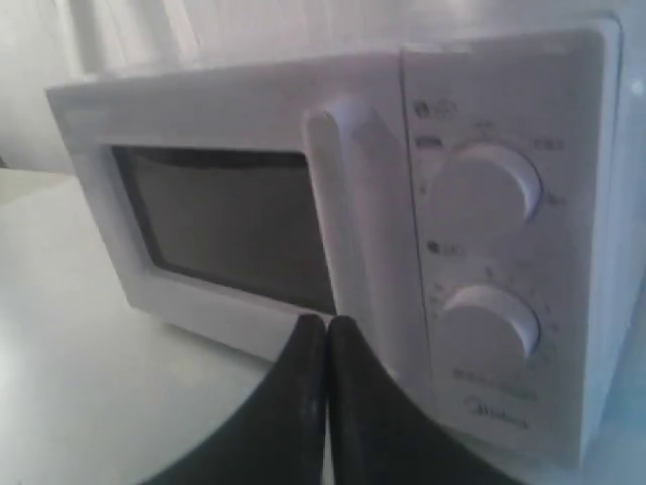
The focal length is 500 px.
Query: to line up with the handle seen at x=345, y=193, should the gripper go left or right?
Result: right
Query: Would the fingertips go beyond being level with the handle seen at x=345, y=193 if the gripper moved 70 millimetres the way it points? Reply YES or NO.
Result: NO.
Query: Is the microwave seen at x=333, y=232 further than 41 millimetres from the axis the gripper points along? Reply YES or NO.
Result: NO.
